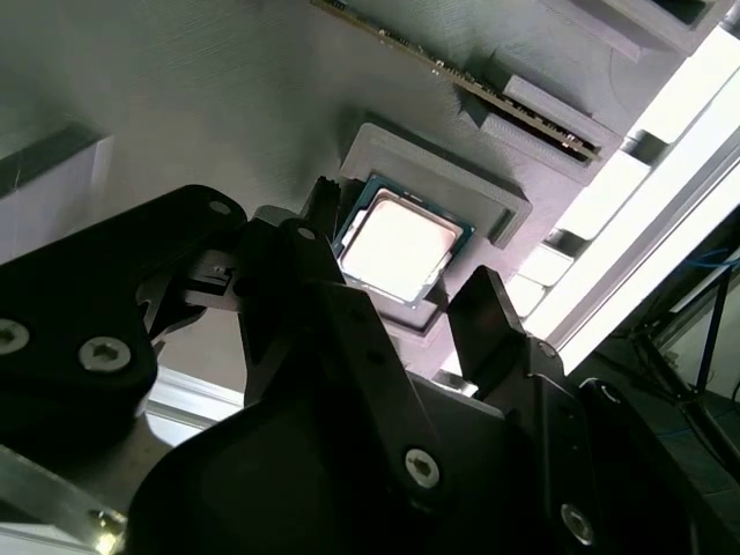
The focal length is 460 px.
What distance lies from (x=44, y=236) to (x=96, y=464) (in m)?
0.097

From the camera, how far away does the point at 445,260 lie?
14.9cm

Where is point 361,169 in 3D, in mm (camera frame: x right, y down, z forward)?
(-2, -31, 134)

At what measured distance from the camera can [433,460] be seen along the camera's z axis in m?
0.067

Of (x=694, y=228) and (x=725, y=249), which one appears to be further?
(x=725, y=249)

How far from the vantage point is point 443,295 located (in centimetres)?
16.6

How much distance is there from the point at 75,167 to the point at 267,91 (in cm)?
6.0

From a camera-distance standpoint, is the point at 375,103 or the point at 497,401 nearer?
the point at 497,401

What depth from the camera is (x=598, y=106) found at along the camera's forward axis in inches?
5.29

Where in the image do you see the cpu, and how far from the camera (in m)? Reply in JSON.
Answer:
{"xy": [398, 246], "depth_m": 0.146}

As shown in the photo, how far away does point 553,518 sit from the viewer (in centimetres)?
6.6

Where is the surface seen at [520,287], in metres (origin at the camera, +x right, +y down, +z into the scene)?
(0.060, 0.005, 0.180)

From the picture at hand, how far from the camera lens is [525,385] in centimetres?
10.2

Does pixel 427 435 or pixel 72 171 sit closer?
pixel 427 435

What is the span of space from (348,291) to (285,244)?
0.076 feet

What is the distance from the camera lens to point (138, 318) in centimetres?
7.1

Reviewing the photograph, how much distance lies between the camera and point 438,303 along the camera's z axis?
16.4 cm

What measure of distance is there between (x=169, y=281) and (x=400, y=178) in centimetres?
7.3
